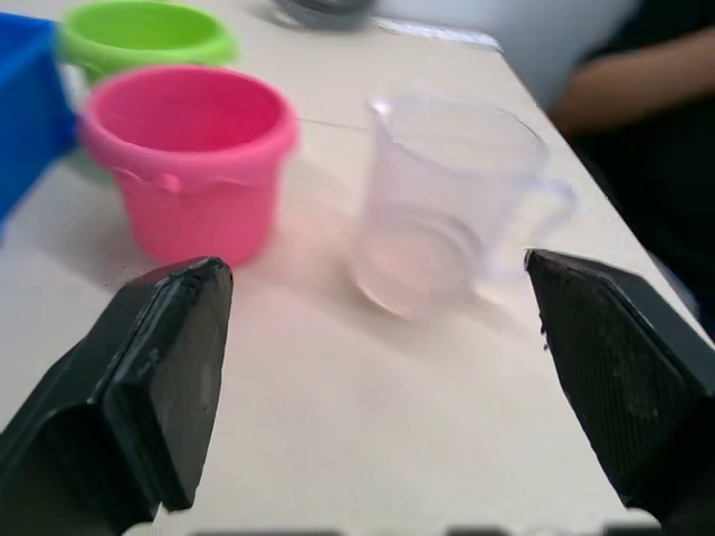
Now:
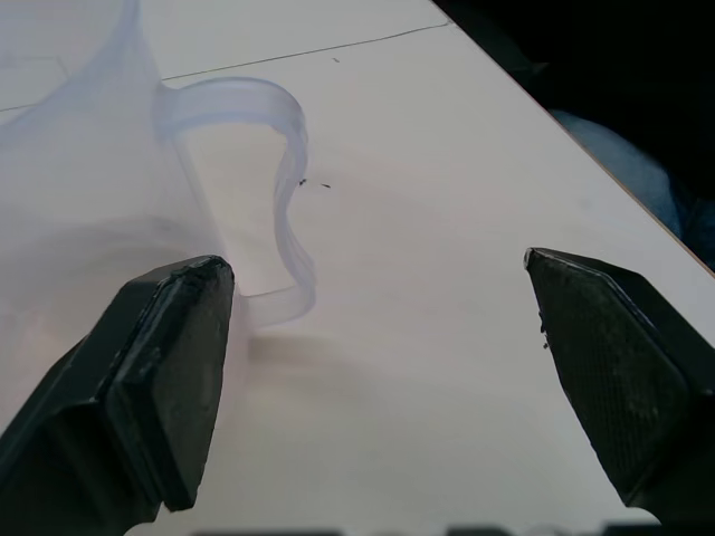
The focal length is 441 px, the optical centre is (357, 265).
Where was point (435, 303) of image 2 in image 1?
hidden
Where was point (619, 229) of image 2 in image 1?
[652, 265]
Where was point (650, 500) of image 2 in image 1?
on the gripper
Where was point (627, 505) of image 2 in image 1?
on the gripper
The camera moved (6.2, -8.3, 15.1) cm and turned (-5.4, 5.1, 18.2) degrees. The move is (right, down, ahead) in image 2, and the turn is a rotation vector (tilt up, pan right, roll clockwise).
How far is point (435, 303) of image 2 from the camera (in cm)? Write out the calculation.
In image 1: hidden, so can't triangulate
Depth ≈ 17.1 cm
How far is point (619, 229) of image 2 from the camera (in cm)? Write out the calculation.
In image 1: (652, 265)
Lens distortion: small
With the camera's turn undone = (652, 265) rotated by (5.4, -5.1, -18.2) degrees = (582, 142)
Parallax in y = 142 - 229 = -87 px
Pixels from centre = 142 - 265 = -123 px
Depth = (focal length * move down - pixels from centre * move ahead) / parallax = (441 * (-8.3) - (-123) * 15.1) / (-87) = (-3660.3 - (-1857.3)) / (-87) = -1803 / (-87) = 20.7 cm
